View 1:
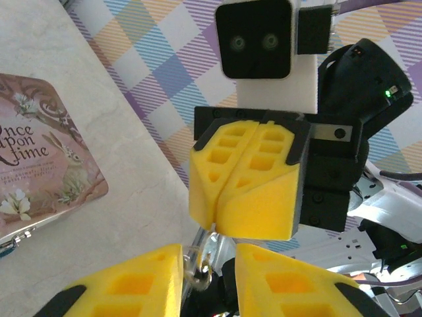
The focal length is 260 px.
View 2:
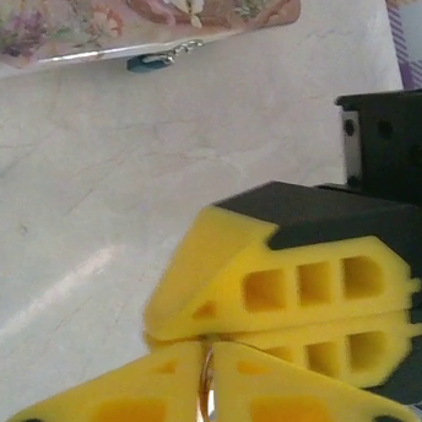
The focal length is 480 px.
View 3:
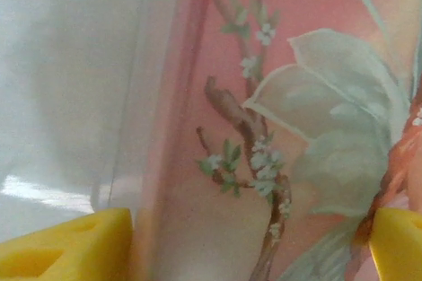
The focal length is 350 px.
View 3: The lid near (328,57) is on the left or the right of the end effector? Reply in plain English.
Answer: Hmm, right.
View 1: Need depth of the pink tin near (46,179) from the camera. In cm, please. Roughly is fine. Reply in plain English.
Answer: That's 28 centimeters.
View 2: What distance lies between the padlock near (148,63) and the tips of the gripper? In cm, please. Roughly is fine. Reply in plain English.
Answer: That's about 26 centimeters.
